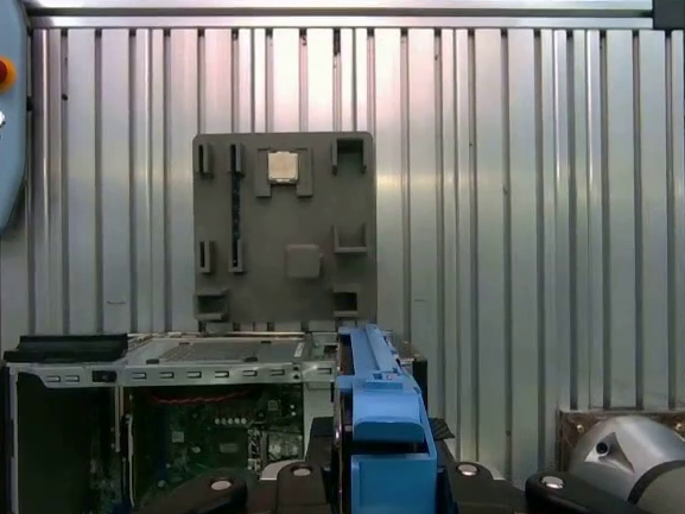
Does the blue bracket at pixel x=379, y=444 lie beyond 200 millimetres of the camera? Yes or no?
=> no
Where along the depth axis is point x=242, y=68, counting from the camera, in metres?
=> That's 0.555 metres.
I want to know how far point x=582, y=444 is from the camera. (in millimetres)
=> That's 536 millimetres.
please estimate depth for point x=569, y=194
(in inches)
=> Somewhere near 22.0 inches.
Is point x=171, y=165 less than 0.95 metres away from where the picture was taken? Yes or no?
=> yes
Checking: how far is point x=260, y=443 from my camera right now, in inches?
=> Close to 20.8 inches.
